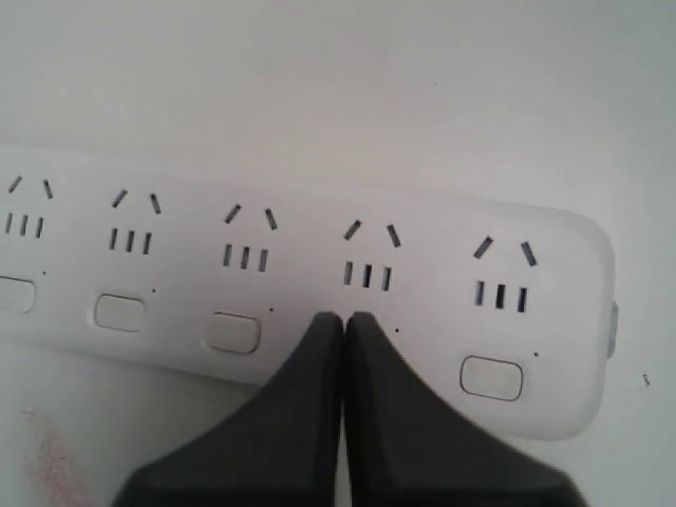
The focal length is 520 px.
Q: Is the power strip at (198, 277) to your left, gripper-wise? True or false?
A: True.
Q: What forward advance puts the fingertips level with the power strip at (198, 277)? Report lengths in millimeters. Digits only.
A: 55
